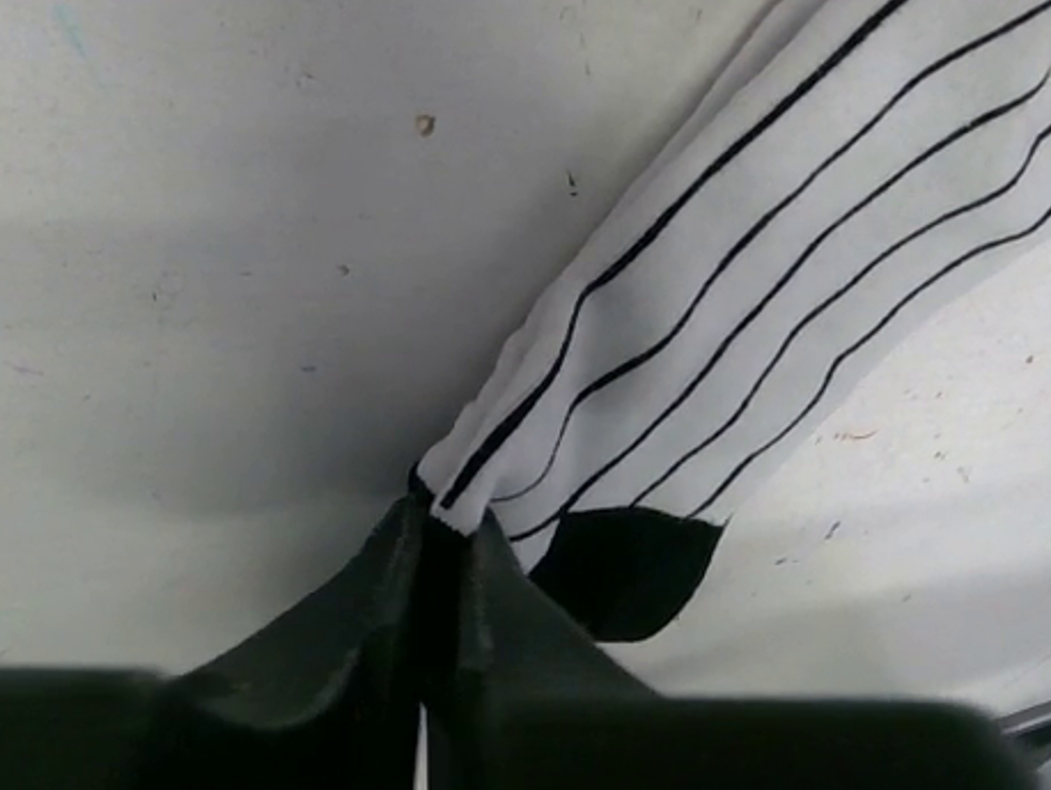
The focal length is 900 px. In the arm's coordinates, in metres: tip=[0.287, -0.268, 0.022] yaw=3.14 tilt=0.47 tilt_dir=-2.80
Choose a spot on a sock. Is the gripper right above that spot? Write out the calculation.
Sock: at (1003, 47)
Going straight down, the gripper lands at: (422, 477)
Offset right in the picture ≈ 0.099 m
Offset up in the picture ≈ 0.062 m
Picture right, in the arm's axes = (cos(yaw), sin(yaw)) = (cos(3.14), sin(3.14)) = (-1.000, 0.002)
Picture up, in the arm's axes = (-sin(yaw), cos(yaw)) = (-0.002, -1.000)
Move = offset right × picture right + offset up × picture up = 0.099 × (-1.000, 0.002) + 0.062 × (-0.002, -1.000) = (-0.099, -0.062) m
Goal = tip + move = (0.287, -0.268) + (-0.099, -0.062) = (0.188, -0.330) m
Distance to move = √((-0.099)² + (-0.062)²) = 0.117 m
Lined up (within 0.02 m)? 0.117 ≥ 0.02, so no
